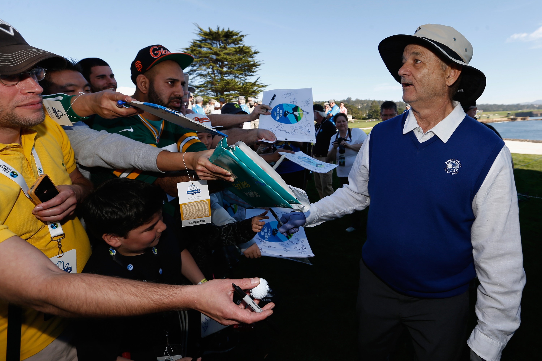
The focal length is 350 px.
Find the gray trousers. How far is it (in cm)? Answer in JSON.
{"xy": [323, 181], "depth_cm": 404.9}
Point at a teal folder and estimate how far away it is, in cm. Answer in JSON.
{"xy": [252, 177], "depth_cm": 92.9}
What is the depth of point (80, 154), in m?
1.236
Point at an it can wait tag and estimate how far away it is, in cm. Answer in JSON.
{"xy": [194, 203], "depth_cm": 110.9}
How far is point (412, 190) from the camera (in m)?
1.181
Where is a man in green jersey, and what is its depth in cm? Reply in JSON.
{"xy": [149, 126], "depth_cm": 130.0}
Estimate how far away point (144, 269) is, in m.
1.179
